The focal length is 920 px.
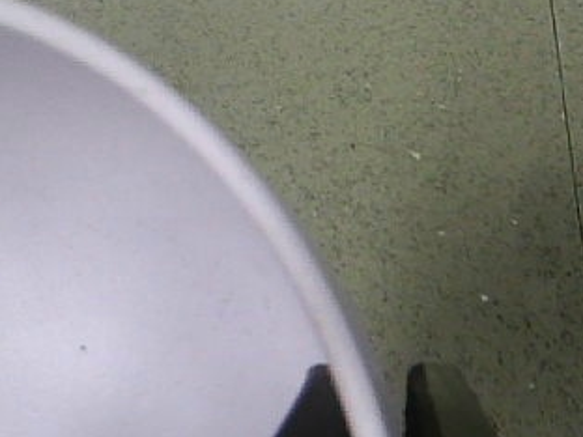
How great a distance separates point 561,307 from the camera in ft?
1.52

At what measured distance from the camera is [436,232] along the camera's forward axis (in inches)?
20.12

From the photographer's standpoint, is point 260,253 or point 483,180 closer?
point 260,253

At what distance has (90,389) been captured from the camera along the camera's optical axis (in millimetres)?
157

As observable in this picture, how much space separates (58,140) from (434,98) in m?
0.46

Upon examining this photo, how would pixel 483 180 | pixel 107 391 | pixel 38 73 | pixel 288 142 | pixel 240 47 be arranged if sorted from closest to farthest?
pixel 38 73
pixel 107 391
pixel 483 180
pixel 288 142
pixel 240 47

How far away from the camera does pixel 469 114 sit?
56.2cm

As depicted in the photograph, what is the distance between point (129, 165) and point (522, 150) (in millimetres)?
426

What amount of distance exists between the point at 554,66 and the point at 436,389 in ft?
1.63

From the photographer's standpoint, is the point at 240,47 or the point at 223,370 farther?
the point at 240,47

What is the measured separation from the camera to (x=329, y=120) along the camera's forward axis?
0.59 m

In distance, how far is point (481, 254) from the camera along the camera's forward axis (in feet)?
1.62

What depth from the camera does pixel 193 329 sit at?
14.7cm

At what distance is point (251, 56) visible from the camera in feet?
2.11

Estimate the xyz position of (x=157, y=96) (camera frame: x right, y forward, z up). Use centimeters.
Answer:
(-1.7, 12.1, 1.5)

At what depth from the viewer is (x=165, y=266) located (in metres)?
0.15

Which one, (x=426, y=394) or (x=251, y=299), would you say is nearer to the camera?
(x=426, y=394)

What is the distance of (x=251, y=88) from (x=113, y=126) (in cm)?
49.1

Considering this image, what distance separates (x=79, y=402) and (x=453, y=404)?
0.08m

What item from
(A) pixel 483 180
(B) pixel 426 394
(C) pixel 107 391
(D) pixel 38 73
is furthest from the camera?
(A) pixel 483 180

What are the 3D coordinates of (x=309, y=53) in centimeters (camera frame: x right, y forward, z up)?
(1.3, 63.2, 11.1)

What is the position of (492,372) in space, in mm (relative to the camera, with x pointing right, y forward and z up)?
(99, 449, -76)

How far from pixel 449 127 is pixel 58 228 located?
0.43 m
